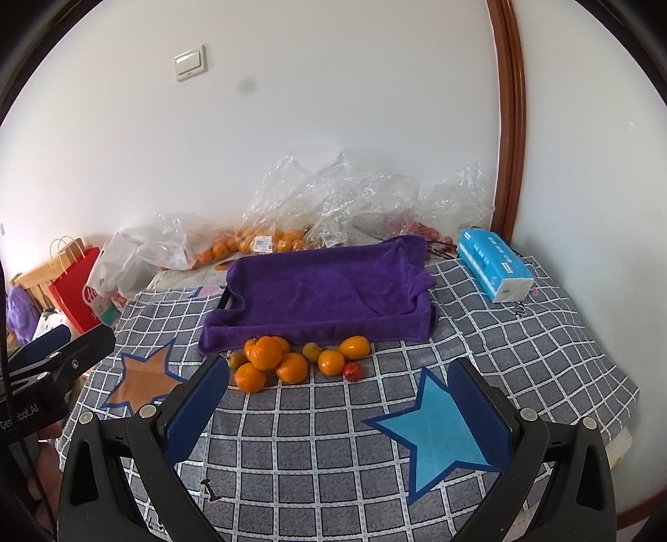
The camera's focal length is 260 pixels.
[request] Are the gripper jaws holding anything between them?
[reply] No, the jaws are open and empty.
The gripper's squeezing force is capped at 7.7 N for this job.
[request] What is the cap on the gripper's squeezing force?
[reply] The squeezing force is capped at 7.7 N.
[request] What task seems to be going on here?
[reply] Sorting or picking up fruit
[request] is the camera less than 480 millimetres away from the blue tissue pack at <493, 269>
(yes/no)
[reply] Yes
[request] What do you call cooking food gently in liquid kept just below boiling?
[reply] Simmering
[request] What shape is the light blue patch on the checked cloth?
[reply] It is a five-pointed star.
